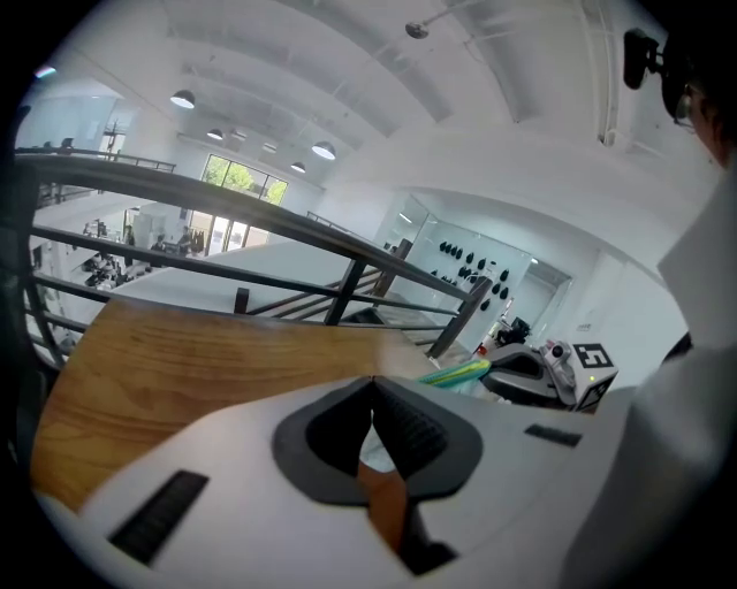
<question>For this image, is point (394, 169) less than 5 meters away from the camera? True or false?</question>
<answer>True.</answer>
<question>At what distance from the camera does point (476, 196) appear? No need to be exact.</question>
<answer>1.9 meters.</answer>
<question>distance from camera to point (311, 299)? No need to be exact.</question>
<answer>2.4 meters.</answer>
